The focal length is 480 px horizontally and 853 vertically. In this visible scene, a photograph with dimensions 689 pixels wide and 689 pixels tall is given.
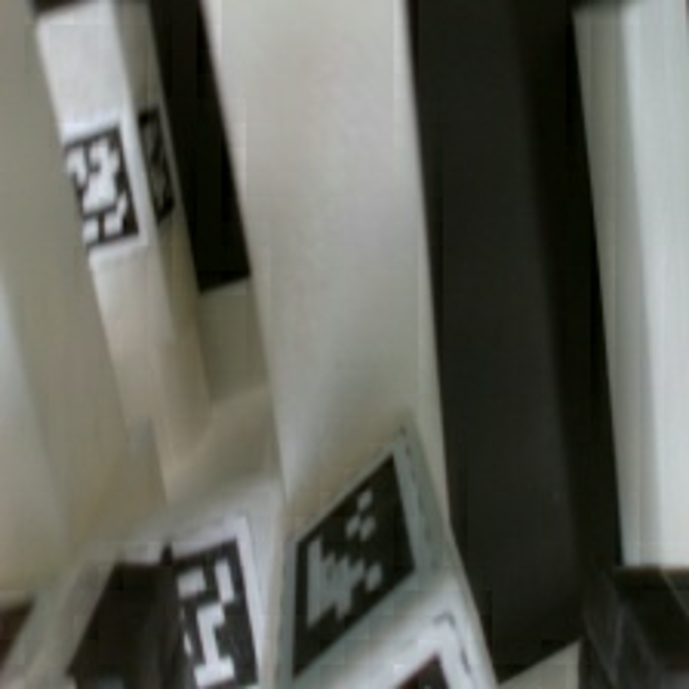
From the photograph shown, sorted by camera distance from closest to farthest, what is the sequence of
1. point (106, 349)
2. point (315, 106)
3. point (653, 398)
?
point (315, 106), point (106, 349), point (653, 398)

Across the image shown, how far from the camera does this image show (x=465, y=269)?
19.3 centimetres

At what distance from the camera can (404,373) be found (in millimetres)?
87

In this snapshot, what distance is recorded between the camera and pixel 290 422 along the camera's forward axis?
0.088 meters

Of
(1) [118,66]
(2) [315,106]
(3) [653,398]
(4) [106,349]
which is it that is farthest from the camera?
(3) [653,398]

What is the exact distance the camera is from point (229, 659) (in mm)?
96

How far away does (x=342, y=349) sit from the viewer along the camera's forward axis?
0.086m

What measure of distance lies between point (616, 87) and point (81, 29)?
16.6 centimetres

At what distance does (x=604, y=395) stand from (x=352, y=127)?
6.63 inches

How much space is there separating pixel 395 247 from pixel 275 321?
0.86 inches

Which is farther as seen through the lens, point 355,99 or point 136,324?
point 136,324

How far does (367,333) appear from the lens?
0.086 m

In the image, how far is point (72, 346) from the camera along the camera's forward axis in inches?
3.79

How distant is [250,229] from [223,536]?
3.3cm

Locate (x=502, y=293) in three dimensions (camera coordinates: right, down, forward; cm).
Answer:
(6.2, -1.0, 19.6)

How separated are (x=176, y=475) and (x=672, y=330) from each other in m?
0.171

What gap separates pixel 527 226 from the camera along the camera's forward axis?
19.1 cm

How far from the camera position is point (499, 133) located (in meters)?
0.184

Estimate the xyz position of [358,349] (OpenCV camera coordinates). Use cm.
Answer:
(0.2, 0.1, 8.6)

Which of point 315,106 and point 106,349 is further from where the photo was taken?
point 106,349

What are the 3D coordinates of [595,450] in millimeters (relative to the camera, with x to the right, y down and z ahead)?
(106, 27, 211)

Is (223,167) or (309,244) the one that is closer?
(309,244)

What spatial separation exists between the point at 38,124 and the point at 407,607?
8.5 centimetres
